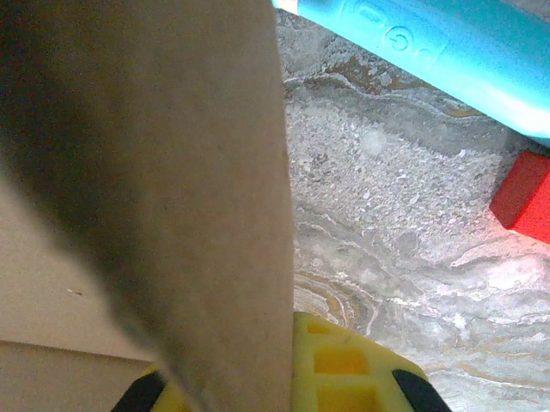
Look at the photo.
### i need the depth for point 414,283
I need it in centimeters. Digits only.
17.8

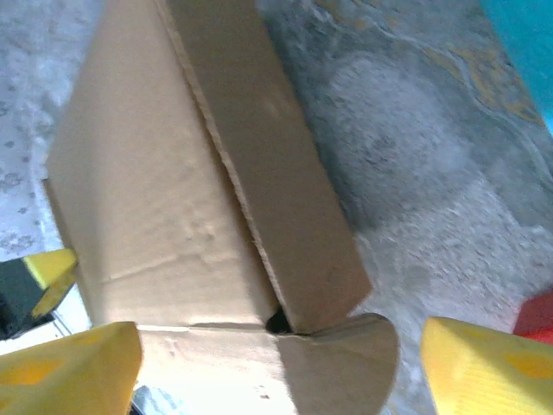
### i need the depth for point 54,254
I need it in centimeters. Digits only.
30.8

